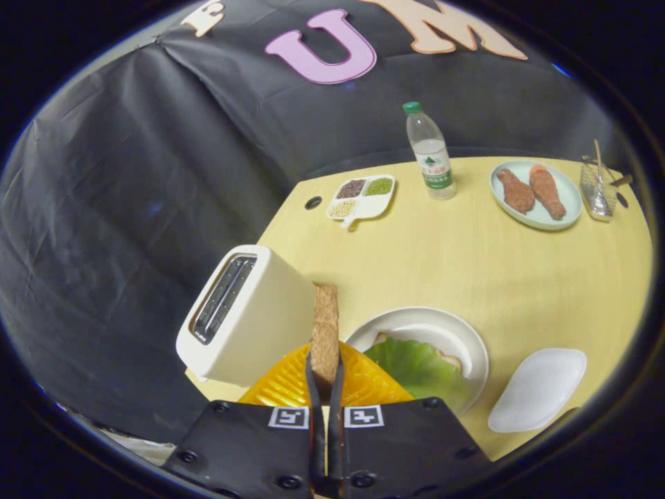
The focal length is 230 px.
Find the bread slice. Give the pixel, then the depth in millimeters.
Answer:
[325,326], 120 millimeters

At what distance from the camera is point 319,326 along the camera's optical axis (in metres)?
0.12

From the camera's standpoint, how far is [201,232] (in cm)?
70.0

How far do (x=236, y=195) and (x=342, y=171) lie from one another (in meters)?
0.40

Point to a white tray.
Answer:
[539,388]

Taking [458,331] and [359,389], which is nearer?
[359,389]

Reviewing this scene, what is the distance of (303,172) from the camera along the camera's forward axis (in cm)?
80.3

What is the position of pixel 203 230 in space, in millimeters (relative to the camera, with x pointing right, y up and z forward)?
(-451, 81, 704)

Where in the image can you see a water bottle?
[431,152]

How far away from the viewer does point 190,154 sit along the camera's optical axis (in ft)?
2.00

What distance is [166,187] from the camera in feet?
1.90

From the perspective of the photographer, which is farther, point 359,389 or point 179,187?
point 179,187

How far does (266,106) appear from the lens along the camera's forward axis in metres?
0.57

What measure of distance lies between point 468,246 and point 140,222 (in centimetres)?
86.0

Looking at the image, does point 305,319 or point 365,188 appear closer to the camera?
point 305,319

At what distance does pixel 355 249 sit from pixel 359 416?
0.39 m

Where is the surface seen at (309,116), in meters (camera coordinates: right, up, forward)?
(-0.066, 0.472, 0.582)

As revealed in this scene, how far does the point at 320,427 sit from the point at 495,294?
30.9 centimetres

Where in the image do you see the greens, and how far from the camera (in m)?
(414,364), 0.223 m

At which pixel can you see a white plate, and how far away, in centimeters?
(425, 329), 26.4 centimeters

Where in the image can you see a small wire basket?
[598, 191]

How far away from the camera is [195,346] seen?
8.07 inches

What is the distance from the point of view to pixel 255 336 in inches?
9.64
